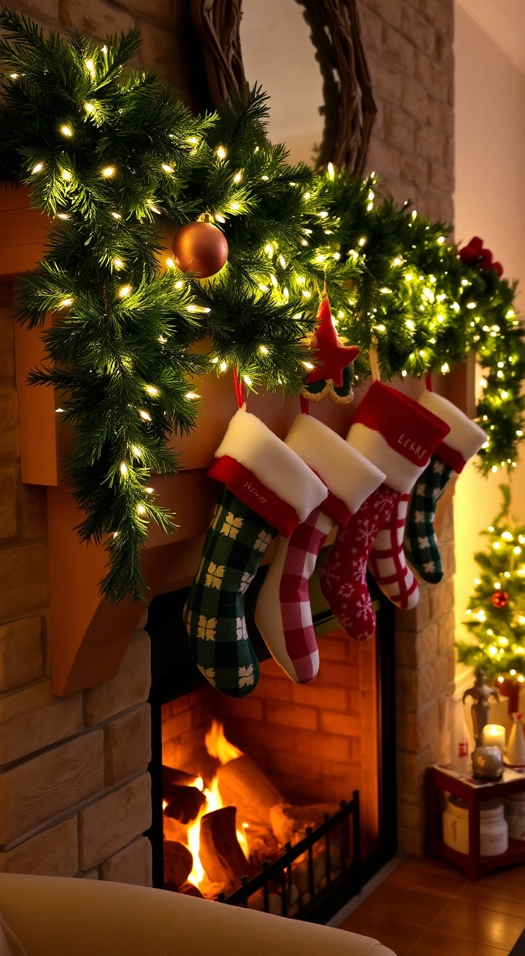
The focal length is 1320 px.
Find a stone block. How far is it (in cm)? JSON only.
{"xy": [114, 821], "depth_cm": 209.6}
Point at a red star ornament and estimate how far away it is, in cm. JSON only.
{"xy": [329, 349], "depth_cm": 214.2}
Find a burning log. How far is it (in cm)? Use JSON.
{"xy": [223, 850], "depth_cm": 261.6}
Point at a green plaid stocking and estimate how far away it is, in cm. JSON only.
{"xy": [227, 597], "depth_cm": 200.7}
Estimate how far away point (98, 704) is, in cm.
206.2
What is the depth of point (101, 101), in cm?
177.4
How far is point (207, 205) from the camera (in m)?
1.949
